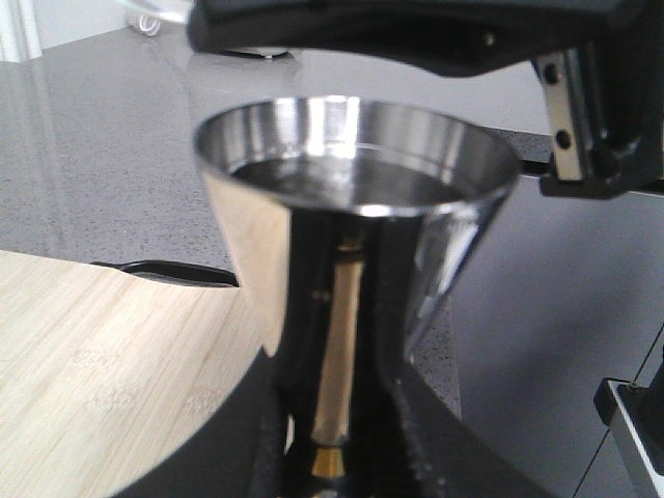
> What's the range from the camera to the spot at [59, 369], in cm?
Approximately 23.4cm.
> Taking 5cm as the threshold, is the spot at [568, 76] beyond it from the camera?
Yes.
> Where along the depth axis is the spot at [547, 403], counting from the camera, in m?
Approximately 0.878m.
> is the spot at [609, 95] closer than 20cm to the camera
Yes.
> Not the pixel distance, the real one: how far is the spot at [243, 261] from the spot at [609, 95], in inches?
Approximately 3.5in.
